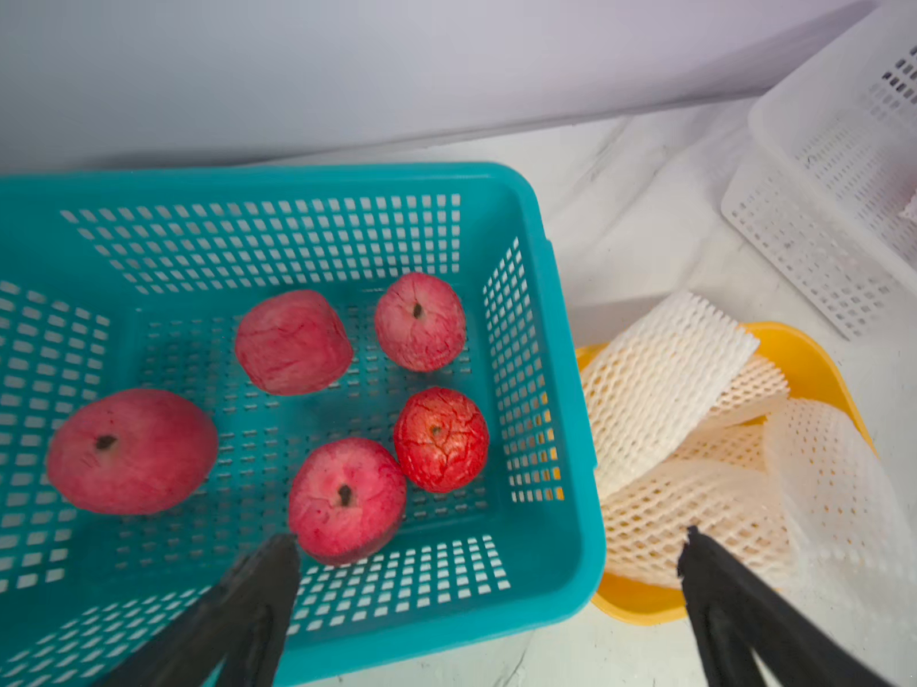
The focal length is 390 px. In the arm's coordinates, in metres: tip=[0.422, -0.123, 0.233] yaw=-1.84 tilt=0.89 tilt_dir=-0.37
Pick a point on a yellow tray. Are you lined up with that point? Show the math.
Yellow tray: pixel (800, 350)
Going straight down, the gripper lands at: (463, 532)
Offset right in the image: about 0.265 m
Offset up in the image: about 0.125 m
Image right, in the arm's axes = (cos(yaw), sin(yaw)) = (cos(-1.84), sin(-1.84)) = (-0.266, -0.964)
Image up, in the arm's axes = (-sin(yaw), cos(yaw)) = (0.964, -0.266)
Move = offset right * image right + offset up * image up = 0.265 * (-0.266, -0.964) + 0.125 * (0.964, -0.266) = (0.050, -0.289) m
Goal = tip + move = (0.422, -0.123) + (0.050, -0.289) = (0.472, -0.412) m
Distance to move = sqrt(0.050^2 + (-0.289)^2) = 0.293 m
Lined up (within 0.02 m)? 0.293 >= 0.02, so no
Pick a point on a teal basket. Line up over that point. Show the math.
Teal basket: pixel (252, 174)
Going straight down, the gripper lands at: (463, 532)
Offset right in the image: about -0.145 m
Offset up in the image: about 0.197 m
Image right, in the arm's axes = (cos(yaw), sin(yaw)) = (cos(-1.84), sin(-1.84)) = (-0.266, -0.964)
Image up, in the arm's axes = (-sin(yaw), cos(yaw)) = (0.964, -0.266)
Move = offset right * image right + offset up * image up = -0.145 * (-0.266, -0.964) + 0.197 * (0.964, -0.266) = (0.228, 0.087) m
Goal = tip + move = (0.422, -0.123) + (0.228, 0.087) = (0.650, -0.036) m
Distance to move = sqrt(0.228^2 + 0.087^2) = 0.244 m
Lined up before the move (within 0.02 m)? 0.244 >= 0.02, so no
